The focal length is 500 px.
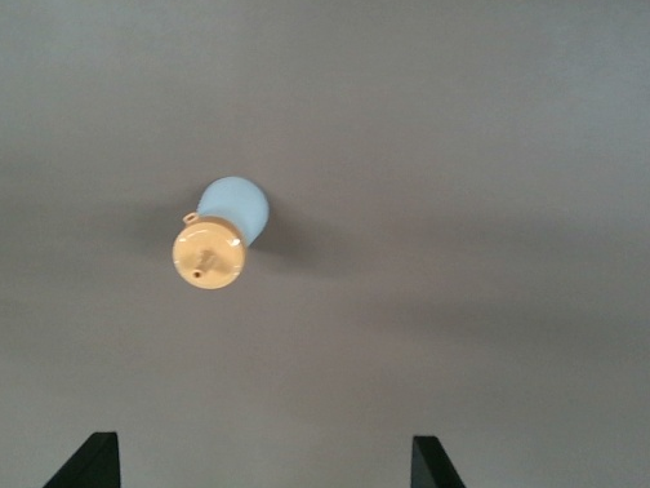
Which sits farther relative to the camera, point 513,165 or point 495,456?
point 495,456

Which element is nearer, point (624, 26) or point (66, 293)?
point (624, 26)

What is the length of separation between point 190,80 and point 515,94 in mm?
314

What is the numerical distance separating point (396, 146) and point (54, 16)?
0.35 meters

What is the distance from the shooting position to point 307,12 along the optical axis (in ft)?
1.54

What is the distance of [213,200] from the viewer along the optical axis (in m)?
0.46

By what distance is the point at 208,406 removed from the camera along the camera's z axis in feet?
1.93

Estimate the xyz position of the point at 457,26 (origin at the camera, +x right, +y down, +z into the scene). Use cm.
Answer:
(12.2, -20.1, 47.5)

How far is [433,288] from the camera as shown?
1.795ft

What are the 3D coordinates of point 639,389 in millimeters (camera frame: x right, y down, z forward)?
(363, 168, 583)

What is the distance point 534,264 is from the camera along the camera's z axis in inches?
21.24

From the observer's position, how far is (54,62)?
481 mm

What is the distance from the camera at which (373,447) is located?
606mm

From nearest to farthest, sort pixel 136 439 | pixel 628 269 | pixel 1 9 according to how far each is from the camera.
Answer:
pixel 1 9 → pixel 628 269 → pixel 136 439

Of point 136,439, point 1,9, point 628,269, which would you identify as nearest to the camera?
point 1,9

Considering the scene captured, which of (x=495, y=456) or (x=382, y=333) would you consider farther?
(x=495, y=456)

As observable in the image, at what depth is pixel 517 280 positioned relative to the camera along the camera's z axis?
54.5cm

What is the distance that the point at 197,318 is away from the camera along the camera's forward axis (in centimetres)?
55.7

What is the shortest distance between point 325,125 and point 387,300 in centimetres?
19.8

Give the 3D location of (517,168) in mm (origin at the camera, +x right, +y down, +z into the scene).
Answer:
(193, -75, 511)

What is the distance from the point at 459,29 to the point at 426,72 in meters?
0.05

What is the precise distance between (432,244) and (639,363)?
0.28 m

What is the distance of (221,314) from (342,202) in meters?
0.18
